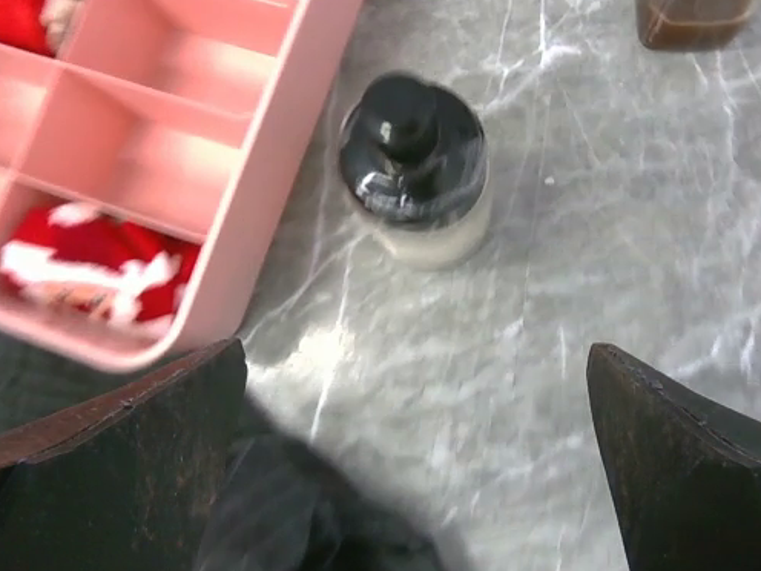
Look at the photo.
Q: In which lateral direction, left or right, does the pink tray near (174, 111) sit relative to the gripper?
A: left
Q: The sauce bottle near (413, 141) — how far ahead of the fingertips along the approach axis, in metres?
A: around 0.086 m
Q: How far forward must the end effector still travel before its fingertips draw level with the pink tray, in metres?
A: around 0.178 m
